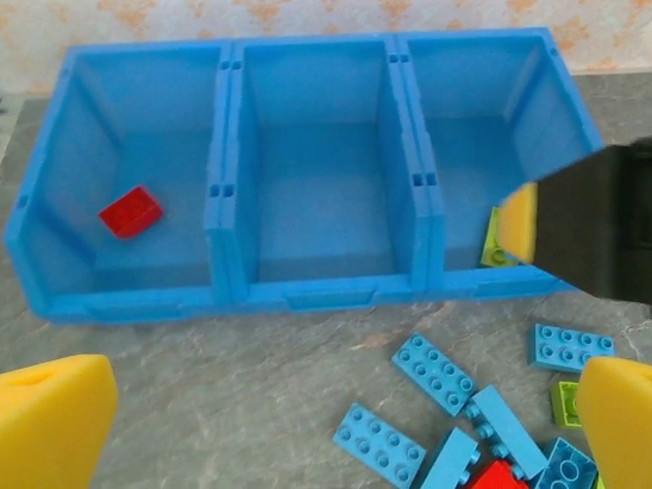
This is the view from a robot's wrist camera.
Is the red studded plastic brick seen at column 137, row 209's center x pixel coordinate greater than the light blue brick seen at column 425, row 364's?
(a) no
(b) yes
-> (a)
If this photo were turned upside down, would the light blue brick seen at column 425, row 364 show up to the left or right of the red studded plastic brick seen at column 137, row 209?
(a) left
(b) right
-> (a)
